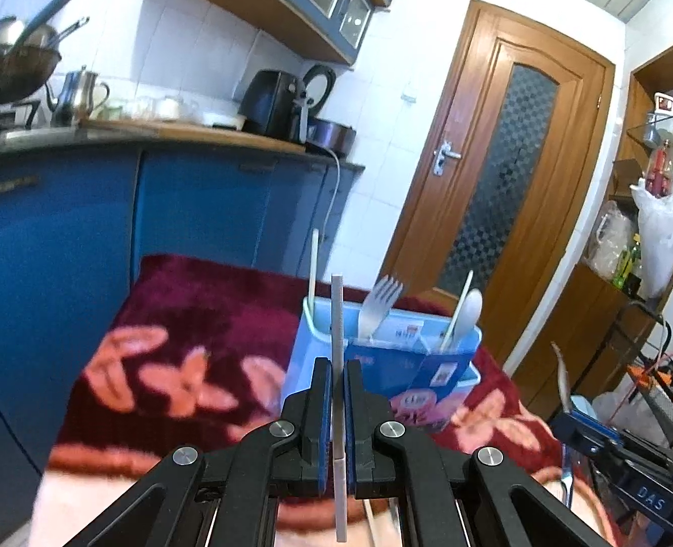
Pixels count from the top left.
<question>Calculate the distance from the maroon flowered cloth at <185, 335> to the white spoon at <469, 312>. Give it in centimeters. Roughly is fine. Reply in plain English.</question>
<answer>The maroon flowered cloth at <185, 335> and the white spoon at <469, 312> sit about 32 cm from each other.</answer>
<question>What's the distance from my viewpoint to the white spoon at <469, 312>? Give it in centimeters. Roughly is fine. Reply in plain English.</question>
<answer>The white spoon at <469, 312> sits 31 cm from the camera.</answer>
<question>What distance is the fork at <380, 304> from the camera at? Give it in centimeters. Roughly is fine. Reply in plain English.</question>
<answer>The depth of the fork at <380, 304> is 28 cm.</answer>
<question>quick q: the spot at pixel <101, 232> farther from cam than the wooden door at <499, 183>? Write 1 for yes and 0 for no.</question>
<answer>0</answer>
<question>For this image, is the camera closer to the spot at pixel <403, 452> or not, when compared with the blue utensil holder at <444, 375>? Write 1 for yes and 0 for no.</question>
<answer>1</answer>
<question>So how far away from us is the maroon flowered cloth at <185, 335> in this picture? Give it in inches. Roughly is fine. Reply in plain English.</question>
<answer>In camera coordinates, the maroon flowered cloth at <185, 335> has a depth of 13 in.</answer>
